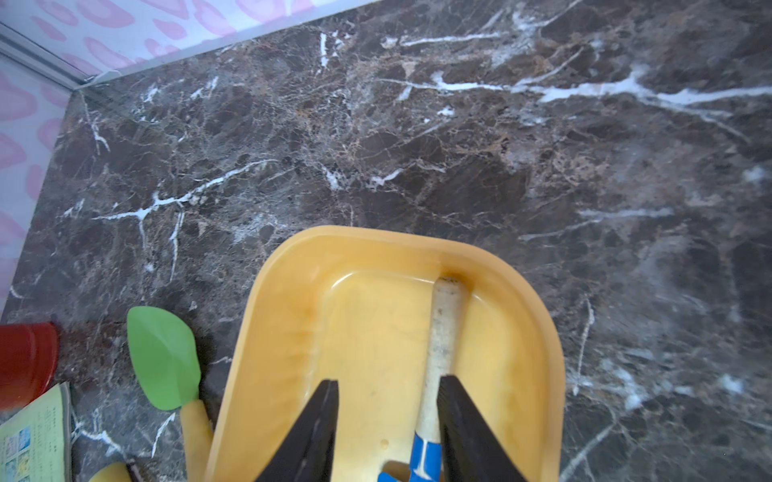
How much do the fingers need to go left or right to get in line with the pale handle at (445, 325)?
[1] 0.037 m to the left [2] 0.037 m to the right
[2] 0.037 m to the right
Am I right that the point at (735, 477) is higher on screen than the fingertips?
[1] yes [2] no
[2] no
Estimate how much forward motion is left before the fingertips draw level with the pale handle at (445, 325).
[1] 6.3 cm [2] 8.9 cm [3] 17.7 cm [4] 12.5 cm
[1] 6.3 cm
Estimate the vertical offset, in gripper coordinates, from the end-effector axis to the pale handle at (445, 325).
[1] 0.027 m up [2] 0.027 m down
[2] 0.027 m down
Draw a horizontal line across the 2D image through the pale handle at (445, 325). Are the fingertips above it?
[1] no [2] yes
[1] no
